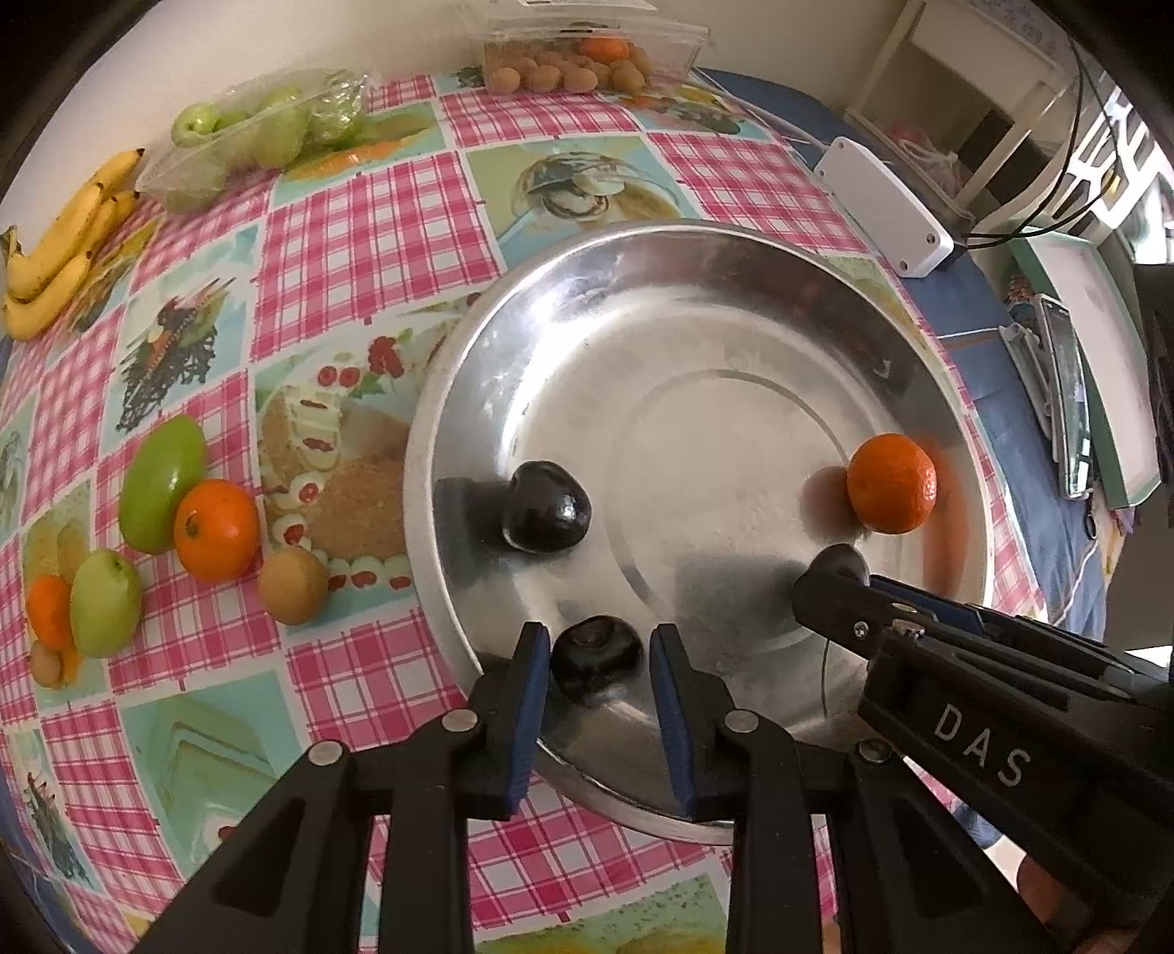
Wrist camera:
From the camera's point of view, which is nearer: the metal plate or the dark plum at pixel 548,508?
the dark plum
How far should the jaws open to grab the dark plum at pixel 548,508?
around 26 mm
